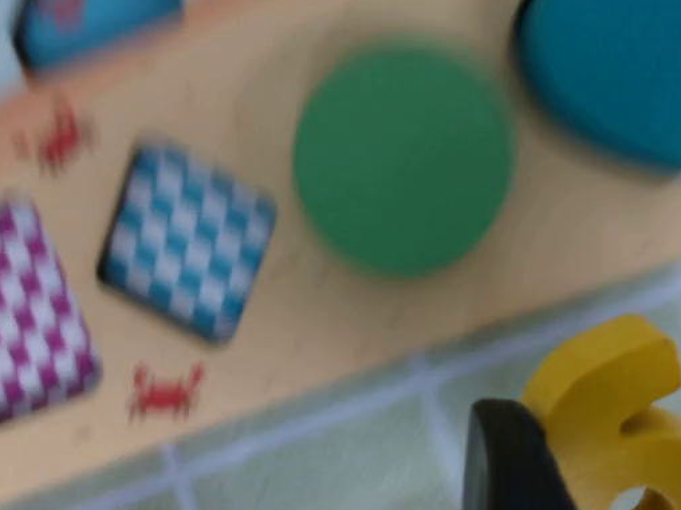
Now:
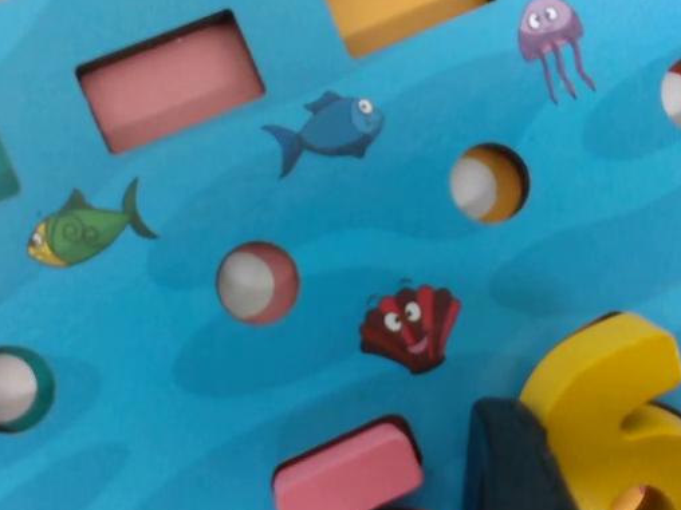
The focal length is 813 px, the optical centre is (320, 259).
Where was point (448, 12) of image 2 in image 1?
out of view
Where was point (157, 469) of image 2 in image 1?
out of view
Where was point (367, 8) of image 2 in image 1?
out of view
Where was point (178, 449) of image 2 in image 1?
out of view
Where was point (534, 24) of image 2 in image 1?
out of view
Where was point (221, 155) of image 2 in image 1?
out of view
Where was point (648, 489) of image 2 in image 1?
moved
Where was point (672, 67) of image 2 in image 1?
out of view
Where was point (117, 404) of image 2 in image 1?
out of view
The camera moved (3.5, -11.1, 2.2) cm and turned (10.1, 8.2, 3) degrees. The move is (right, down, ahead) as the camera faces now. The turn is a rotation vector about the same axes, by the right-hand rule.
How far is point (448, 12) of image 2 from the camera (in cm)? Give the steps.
Match in image 1: out of view, so can't triangulate
Depth: about 13.8 cm
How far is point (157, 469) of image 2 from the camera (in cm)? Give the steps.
Match in image 1: out of view, so can't triangulate
Depth: about 12.6 cm
